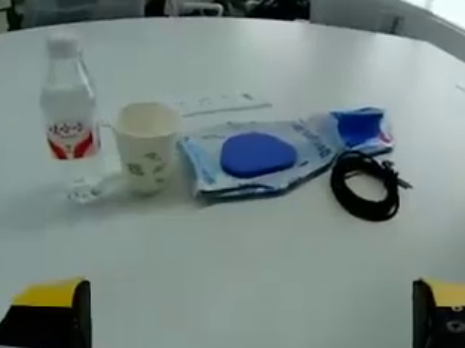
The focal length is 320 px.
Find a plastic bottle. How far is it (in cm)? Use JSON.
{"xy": [67, 97], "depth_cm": 24.2}
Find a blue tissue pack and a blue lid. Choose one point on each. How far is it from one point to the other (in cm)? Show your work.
Blue tissue pack: pixel (283, 152), depth ~ 42.5 cm
Blue lid: pixel (253, 153), depth ~ 40.8 cm
Offset in the image plane ~ 3.9 cm
Depth offset = 42.5 - 40.8 = 1.7 cm
Distance = sqrt(offset in the image plane**2 + depth offset**2) = sqrt(3.9**2 + 1.7**2) = 4.3 cm
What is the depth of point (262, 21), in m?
1.075
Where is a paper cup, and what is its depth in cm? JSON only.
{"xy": [150, 152], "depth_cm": 30.7}
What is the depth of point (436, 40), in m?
2.172
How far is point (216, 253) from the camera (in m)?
0.291
